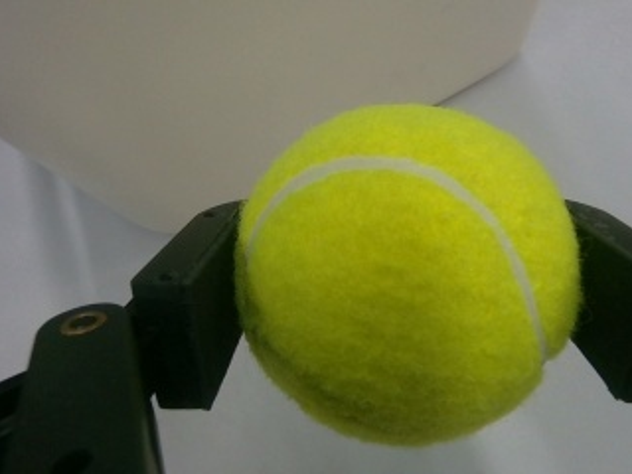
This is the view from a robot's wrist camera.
width of the tennis ball at x=409, y=271 in scene:
64 millimetres.
depth to the tennis ball at x=409, y=271:
68 millimetres.
